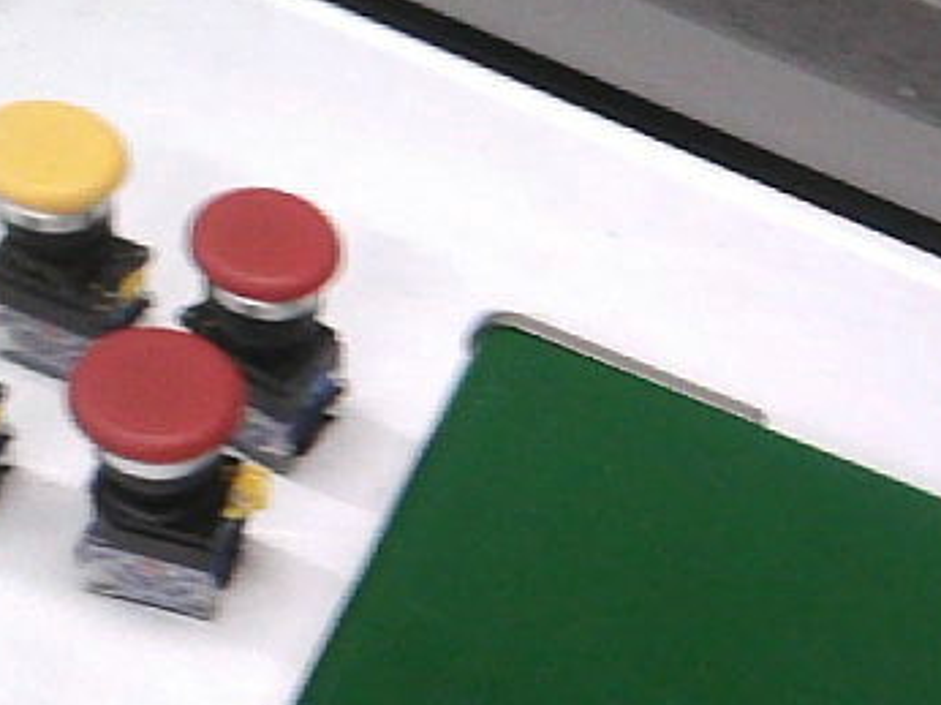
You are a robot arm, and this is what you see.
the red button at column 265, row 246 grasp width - 0.035m
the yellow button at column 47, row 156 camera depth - 0.334m
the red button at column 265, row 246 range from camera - 0.337m
